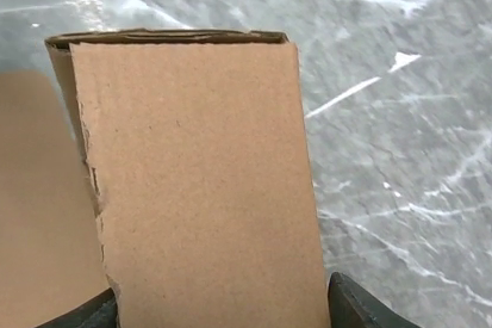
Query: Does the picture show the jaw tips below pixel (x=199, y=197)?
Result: yes
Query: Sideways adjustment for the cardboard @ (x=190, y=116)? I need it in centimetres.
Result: left: 1.2 cm
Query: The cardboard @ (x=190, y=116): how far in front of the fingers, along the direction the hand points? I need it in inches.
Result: 0.7 in
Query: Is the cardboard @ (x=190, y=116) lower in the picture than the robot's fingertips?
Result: no
